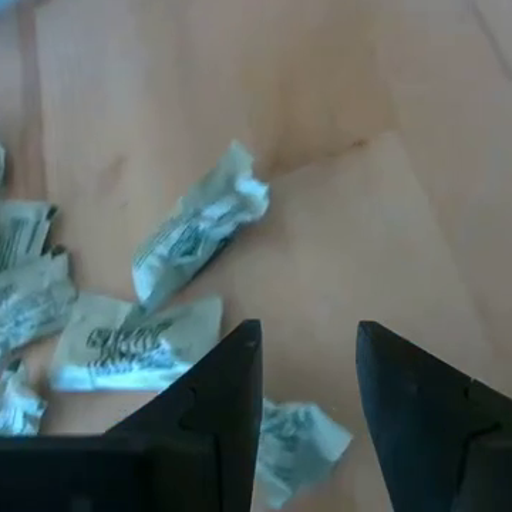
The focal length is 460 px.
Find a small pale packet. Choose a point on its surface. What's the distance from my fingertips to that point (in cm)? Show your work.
Where the fingertips would meet: at (311, 340), depth ≈ 11.0 cm
Small pale packet: at (225, 201), depth ≈ 13.9 cm
Ahead = object depth - fingertip depth = 13.9 - 11.0 = 2.9 cm
Right of the fingertips ≈ -2.3 cm
Down from the fingertips ≈ -3.7 cm
Total distance = √(ahead² + right² + down²) = √(2.9² + (-2.3)² + (-3.7)²) = 5.2 cm
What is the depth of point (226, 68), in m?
0.170
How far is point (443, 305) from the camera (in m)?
0.121
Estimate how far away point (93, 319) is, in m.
0.154
